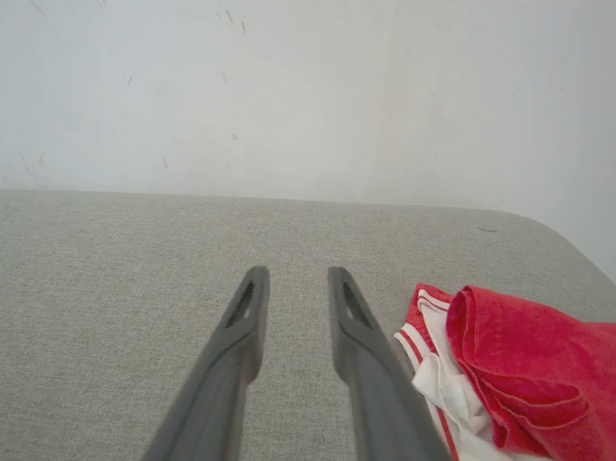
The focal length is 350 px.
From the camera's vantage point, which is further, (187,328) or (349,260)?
(349,260)

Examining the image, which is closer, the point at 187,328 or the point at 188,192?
the point at 187,328

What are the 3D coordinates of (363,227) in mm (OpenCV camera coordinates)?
(60, -3, 388)

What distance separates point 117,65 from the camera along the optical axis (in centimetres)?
50.4

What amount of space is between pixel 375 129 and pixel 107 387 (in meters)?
0.463

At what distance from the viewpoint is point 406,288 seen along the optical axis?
296 millimetres

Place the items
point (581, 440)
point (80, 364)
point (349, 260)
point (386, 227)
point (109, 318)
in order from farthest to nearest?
point (386, 227), point (349, 260), point (109, 318), point (80, 364), point (581, 440)

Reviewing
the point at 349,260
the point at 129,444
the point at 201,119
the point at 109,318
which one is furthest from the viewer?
the point at 201,119

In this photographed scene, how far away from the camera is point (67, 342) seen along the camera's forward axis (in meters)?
0.230

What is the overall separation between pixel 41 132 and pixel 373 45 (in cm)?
54.7

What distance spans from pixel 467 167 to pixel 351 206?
0.234 m

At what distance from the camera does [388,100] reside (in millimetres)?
506

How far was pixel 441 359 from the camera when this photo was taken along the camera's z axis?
222 millimetres

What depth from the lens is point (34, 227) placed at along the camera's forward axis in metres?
0.360

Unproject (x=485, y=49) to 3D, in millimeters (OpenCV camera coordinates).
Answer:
(232, -238, 462)

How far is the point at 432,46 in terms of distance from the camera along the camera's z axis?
465 mm

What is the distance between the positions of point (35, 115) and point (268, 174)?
0.393 meters

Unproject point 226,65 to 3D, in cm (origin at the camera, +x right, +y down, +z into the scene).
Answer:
(-11.6, -23.3, 49.5)

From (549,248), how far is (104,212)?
1.641 ft

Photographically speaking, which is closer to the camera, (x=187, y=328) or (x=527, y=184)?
(x=187, y=328)

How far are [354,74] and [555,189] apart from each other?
1.195 feet

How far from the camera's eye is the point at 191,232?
35.9 centimetres

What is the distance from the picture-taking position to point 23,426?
18.5 cm
